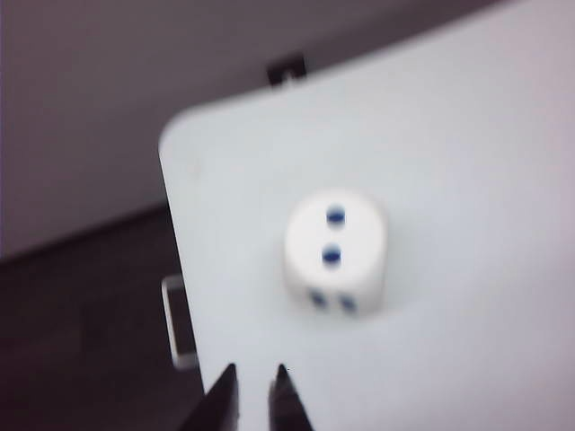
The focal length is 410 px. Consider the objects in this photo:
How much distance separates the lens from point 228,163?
18.35 inches

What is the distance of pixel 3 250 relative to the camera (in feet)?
4.025

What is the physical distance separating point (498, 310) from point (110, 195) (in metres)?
1.073

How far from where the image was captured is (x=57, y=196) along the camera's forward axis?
42.85 inches

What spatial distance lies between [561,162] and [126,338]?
1.152 metres

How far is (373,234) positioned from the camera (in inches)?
12.16

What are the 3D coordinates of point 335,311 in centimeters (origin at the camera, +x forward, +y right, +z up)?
(37.2, 3.7, -8.6)

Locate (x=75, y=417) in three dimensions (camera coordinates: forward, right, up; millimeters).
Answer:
(1107, -596, -544)

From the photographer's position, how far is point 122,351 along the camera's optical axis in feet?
3.815

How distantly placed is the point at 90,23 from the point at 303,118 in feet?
1.581

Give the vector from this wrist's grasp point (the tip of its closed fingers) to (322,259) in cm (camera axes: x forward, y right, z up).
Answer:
(21.2, 3.0, 0.6)

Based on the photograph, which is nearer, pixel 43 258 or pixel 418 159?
pixel 418 159

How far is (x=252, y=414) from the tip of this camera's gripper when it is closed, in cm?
28.2

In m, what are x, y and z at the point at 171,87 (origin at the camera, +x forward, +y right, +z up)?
(0.877, -0.266, 0.277)

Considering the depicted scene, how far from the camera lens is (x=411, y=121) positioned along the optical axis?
446 mm

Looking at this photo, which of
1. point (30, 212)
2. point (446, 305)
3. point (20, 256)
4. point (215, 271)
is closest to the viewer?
point (446, 305)

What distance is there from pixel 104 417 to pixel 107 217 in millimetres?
559

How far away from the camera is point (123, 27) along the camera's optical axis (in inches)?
28.69

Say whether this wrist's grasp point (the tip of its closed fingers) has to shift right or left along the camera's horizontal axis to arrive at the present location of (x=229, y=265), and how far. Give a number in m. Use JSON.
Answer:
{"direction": "left", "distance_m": 0.057}

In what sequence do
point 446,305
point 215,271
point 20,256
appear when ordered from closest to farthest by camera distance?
point 446,305 → point 215,271 → point 20,256

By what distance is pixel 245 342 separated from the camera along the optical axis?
372mm

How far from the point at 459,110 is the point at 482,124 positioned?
2.8 centimetres

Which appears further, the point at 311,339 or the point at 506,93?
the point at 506,93

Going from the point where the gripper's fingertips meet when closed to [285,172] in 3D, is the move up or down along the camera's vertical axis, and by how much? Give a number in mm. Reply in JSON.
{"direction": "up", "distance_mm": 86}

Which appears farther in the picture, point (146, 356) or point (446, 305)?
point (146, 356)

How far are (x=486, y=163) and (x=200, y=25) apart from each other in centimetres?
59.6

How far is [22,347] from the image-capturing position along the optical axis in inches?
48.08
